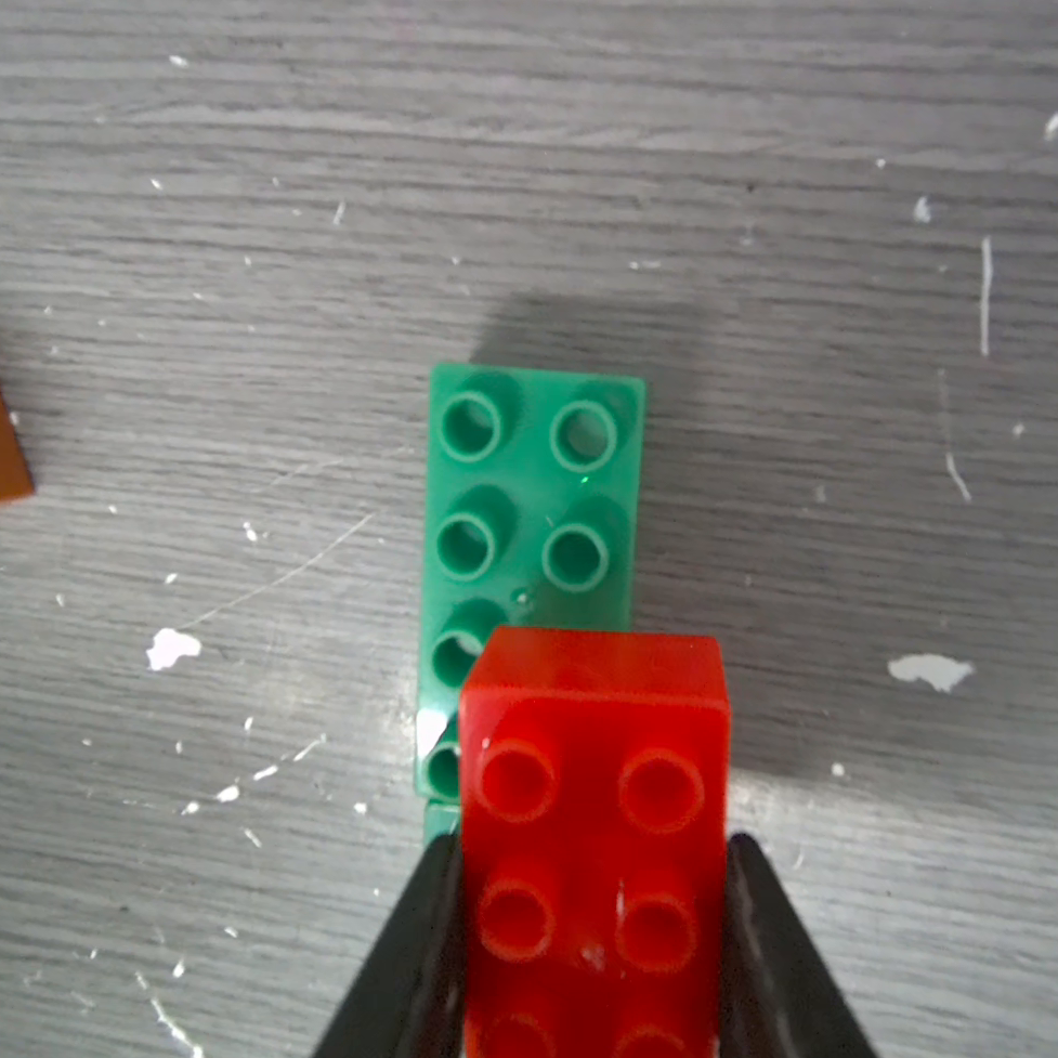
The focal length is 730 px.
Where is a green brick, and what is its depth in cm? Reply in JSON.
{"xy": [533, 436], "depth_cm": 10.5}
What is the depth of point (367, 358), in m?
0.13
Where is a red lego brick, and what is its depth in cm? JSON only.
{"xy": [590, 716], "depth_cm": 8.2}
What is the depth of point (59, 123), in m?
0.13
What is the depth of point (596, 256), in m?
0.12
